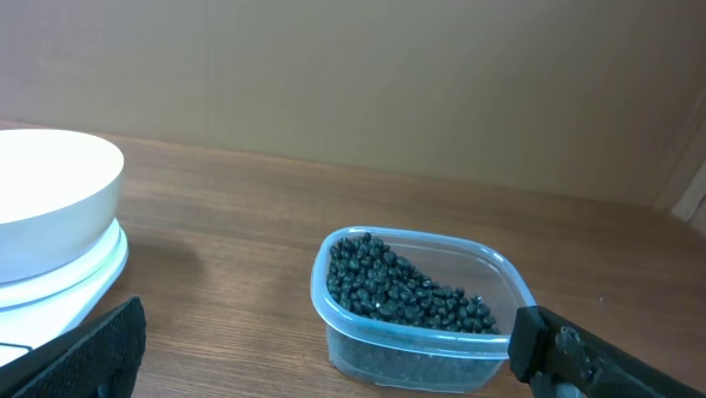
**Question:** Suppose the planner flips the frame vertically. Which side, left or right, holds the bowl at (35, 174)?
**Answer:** left

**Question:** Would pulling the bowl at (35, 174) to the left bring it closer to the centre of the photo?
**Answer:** no

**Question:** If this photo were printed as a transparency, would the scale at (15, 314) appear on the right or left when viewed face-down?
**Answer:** right

